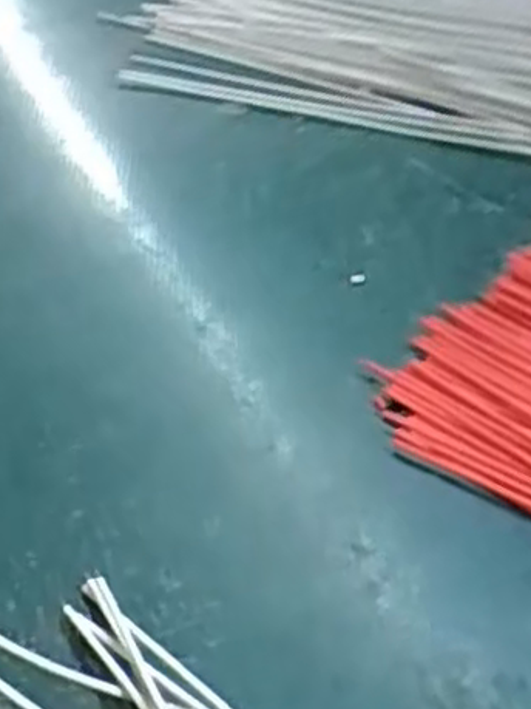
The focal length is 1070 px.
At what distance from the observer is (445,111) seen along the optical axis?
0.277 meters

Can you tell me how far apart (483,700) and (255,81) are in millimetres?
180

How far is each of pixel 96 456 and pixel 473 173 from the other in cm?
11.9

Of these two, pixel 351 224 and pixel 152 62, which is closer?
pixel 351 224

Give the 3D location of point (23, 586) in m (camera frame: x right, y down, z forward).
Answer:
(-0.044, 0.042, 0.193)

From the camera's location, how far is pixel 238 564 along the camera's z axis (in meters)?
0.196

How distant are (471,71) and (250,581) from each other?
0.157m

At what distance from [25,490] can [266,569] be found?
0.163 feet

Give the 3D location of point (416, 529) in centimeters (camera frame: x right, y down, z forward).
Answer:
(2.8, 3.3, 20.0)

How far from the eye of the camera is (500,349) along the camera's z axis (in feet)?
0.724

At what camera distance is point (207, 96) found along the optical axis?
0.294 metres

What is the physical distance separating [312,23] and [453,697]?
194 millimetres

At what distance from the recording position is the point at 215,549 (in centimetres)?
19.8

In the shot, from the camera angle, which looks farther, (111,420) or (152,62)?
(152,62)

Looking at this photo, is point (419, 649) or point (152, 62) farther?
point (152, 62)

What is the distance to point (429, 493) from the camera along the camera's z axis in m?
0.204

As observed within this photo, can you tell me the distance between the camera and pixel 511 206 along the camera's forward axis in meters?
0.260

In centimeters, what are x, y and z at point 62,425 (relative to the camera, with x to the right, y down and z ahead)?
(-4.1, 1.4, 21.6)

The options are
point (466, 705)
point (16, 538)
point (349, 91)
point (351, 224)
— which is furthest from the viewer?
point (349, 91)

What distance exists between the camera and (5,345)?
0.233m

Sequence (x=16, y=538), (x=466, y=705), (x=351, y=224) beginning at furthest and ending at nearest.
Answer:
(x=351, y=224) > (x=16, y=538) > (x=466, y=705)

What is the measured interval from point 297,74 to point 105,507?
0.472ft

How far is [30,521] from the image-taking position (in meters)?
0.201
